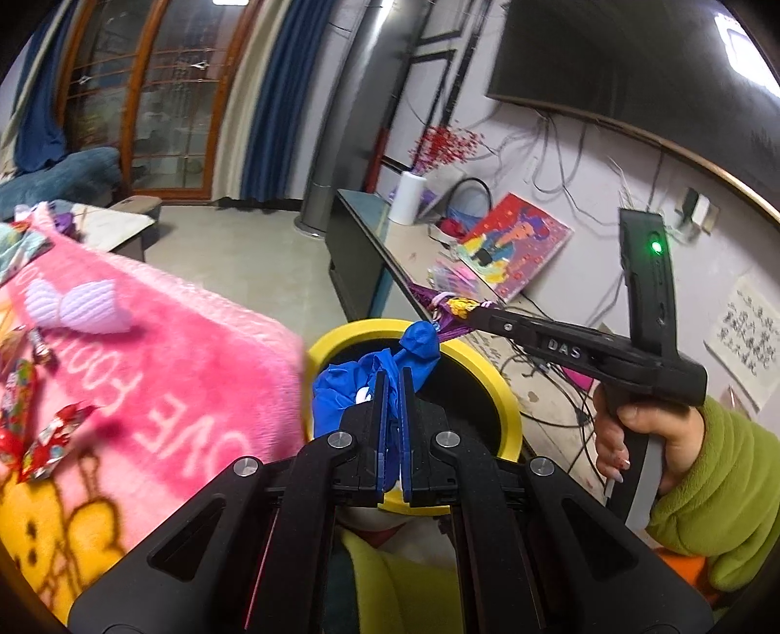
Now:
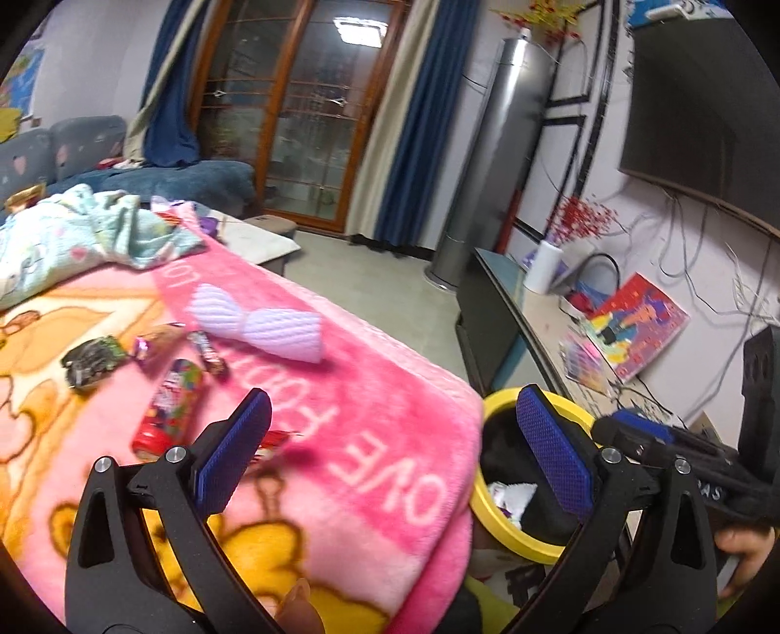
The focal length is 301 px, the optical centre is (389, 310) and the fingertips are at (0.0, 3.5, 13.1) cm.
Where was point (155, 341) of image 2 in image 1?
[2, 349]
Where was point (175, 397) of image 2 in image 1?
[13, 396]
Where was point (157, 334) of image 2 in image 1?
[3, 341]
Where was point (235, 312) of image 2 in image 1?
[53, 299]
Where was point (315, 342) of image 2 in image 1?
[111, 309]
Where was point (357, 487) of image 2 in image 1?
[159, 454]
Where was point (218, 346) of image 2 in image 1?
[51, 338]
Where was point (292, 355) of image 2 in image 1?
[103, 329]
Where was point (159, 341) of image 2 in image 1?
[5, 348]
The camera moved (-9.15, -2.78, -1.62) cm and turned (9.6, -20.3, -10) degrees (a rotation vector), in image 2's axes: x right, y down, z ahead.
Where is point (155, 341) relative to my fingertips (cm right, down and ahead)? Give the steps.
Match in image 1: (2, 349)
Lens distortion: too large to triangulate
Estimated depth ≈ 20.7 cm
Right of the camera ≈ -20.9 cm
Down from the camera ≈ 2.8 cm
Offset = (right, down, depth) − fingertips = (-20.9, 2.8, 20.7) − (0.0, 3.5, 13.1) = (-20.9, -0.7, 7.6) cm
Would the fingertips close on that exact spot? no
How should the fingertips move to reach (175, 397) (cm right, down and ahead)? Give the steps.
Match in image 1: (13, 396)
Lens distortion: too large to triangulate
Estimated depth ≈ 17.1 cm
Right of the camera ≈ -15.6 cm
Down from the camera ≈ 6.3 cm
Offset = (right, down, depth) − fingertips = (-15.6, 6.3, 17.1) − (0.0, 3.5, 13.1) = (-15.6, 2.8, 4.0) cm
Would the fingertips close on that exact spot? no
